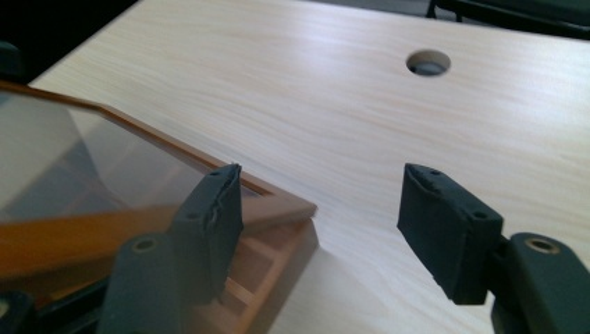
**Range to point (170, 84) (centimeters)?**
Along the camera's viewing axis, point (170, 84) is 42 cm out.

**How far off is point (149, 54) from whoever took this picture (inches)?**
Relative to the camera, point (149, 54) sits at a depth of 19 in.

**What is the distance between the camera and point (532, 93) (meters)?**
Along the camera's viewing axis, point (532, 93) is 0.31 m out.

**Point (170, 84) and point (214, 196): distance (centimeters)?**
The straight-line distance between point (170, 84) and point (214, 196) is 40 cm.

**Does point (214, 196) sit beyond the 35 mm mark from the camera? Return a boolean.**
True

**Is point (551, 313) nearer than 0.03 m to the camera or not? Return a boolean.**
False

